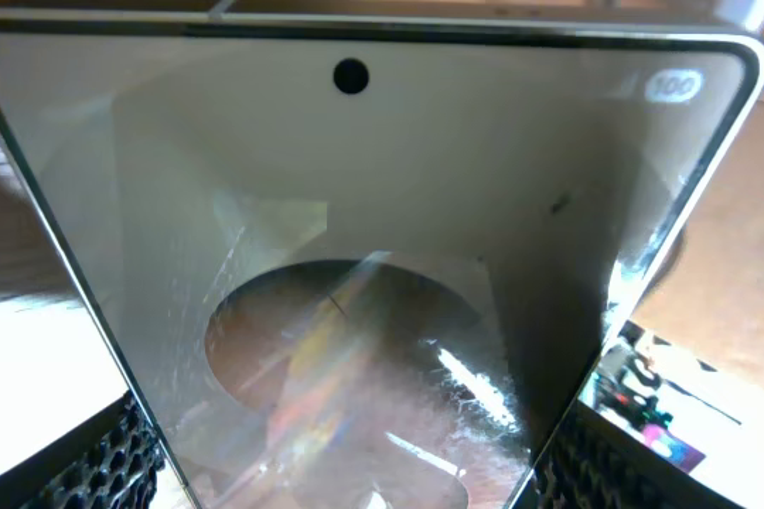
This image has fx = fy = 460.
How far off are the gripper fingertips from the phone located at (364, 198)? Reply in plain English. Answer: Straight-line range from the fingertips to the phone located at (364, 198): 0.054 metres.
